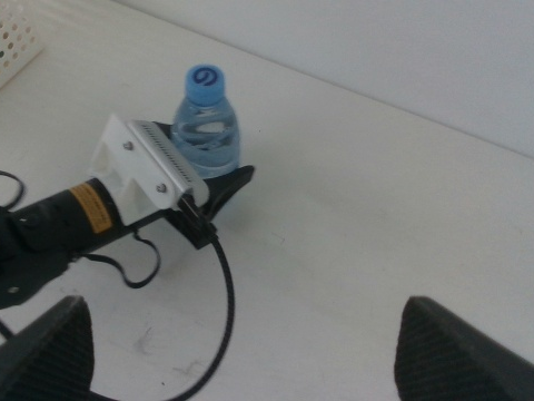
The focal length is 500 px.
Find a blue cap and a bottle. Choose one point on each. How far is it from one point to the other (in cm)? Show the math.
Blue cap: pixel (206, 77), depth ≈ 36.9 cm
Bottle: pixel (206, 128), depth ≈ 38.9 cm
Difference in the image plane ≈ 3.5 cm
Depth difference = 38.9 − 36.9 = 2.0 cm
Distance = √(difference in the image plane² + depth difference²) = √(3.5² + 2.0²) = 4.0 cm
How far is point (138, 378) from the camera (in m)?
0.437
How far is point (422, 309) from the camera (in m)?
0.107
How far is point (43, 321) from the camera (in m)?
0.100
